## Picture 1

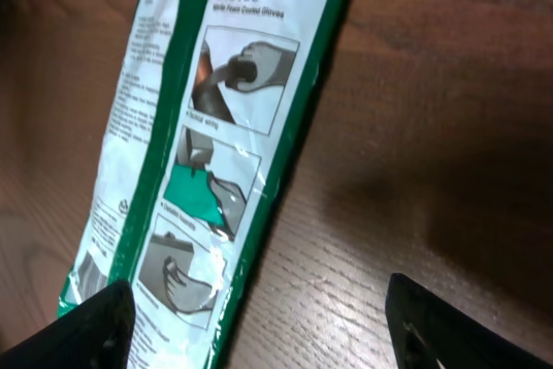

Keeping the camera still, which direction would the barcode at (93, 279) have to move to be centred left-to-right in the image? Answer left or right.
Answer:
Right
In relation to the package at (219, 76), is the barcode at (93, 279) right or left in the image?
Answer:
Left
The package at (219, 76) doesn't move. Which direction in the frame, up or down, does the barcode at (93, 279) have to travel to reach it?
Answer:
Up
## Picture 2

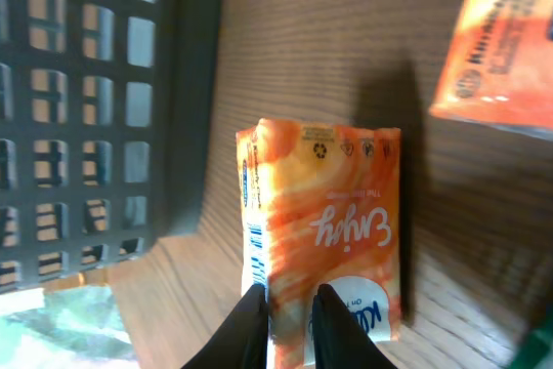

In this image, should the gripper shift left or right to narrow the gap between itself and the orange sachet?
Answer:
Right
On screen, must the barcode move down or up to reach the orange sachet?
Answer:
Up
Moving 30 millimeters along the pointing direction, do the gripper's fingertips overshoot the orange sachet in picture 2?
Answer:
Yep
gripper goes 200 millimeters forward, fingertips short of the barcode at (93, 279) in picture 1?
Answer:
Nope
